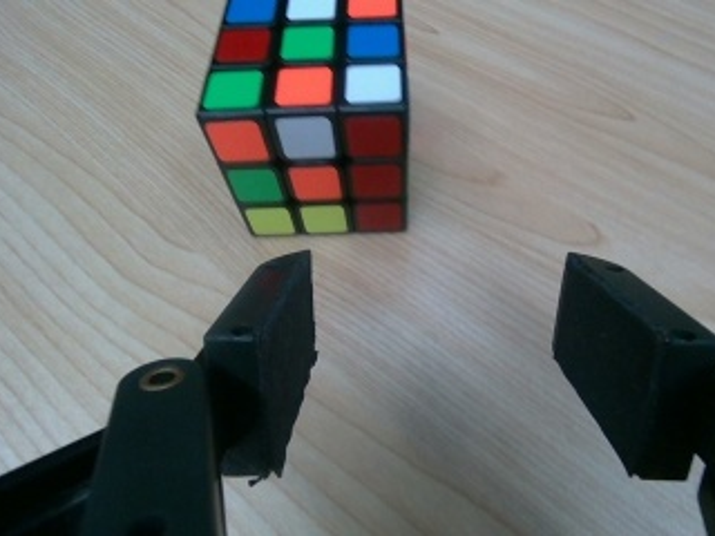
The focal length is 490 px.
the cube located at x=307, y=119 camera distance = 0.127 m
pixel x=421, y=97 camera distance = 0.206 m
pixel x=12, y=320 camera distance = 0.165 m
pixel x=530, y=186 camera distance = 0.177 m
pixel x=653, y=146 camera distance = 0.183 m
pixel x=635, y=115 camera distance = 0.192 m
